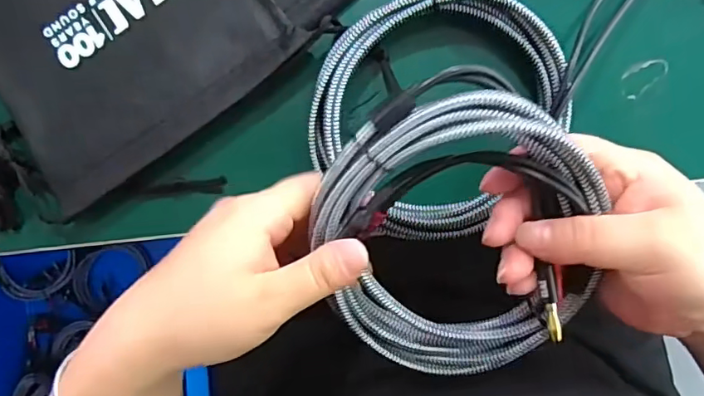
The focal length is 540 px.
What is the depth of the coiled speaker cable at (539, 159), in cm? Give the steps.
Edge pixels: (312, 209), (608, 209)
True size ~ 14.6 cm
Apparent size = 608 - 312 = 296 px
Distance from the camera = focal length * true size / apparent size = 540 * 14.6 / 296 = 26.6 cm
